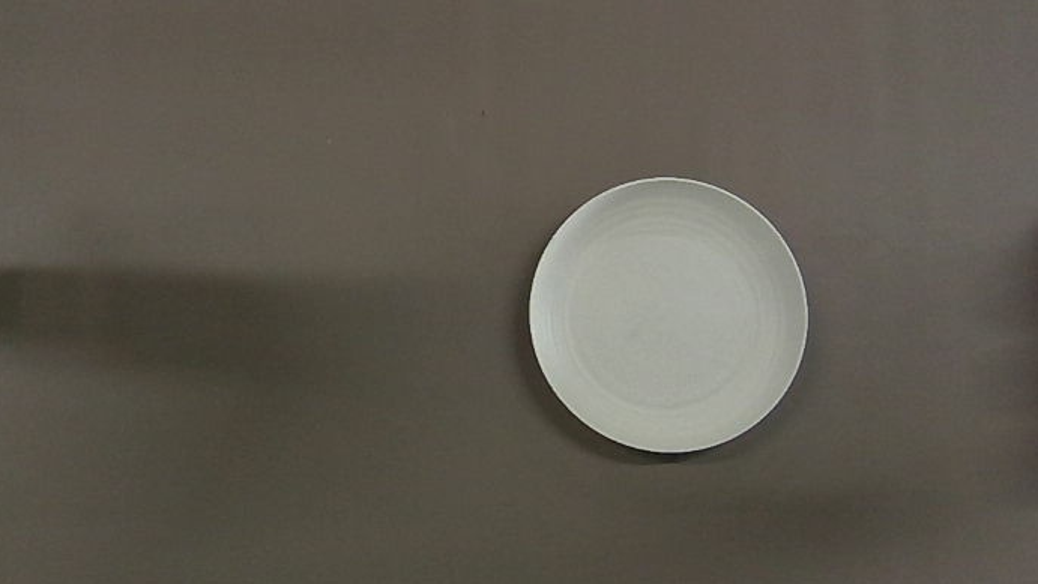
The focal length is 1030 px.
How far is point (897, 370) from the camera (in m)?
0.852
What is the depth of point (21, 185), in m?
0.871
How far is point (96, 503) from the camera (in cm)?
84.4
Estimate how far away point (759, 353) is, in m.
0.848
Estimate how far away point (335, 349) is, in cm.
85.4
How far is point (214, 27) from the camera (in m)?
0.889
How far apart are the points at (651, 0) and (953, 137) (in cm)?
28.3
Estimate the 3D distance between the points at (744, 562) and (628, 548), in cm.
9.5
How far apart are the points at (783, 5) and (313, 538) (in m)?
0.605
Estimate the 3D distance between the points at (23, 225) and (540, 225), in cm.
43.4
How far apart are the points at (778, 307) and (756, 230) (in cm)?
6.6
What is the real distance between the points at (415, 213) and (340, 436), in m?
0.198
